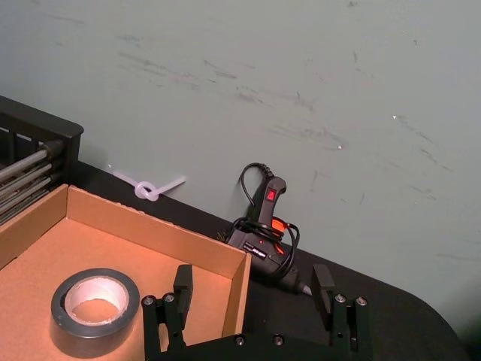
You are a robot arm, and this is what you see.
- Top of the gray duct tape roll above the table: 3.0 cm
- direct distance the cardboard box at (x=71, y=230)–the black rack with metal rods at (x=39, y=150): 8.6 cm
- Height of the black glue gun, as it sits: 9.1 cm
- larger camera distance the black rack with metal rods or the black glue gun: the black glue gun
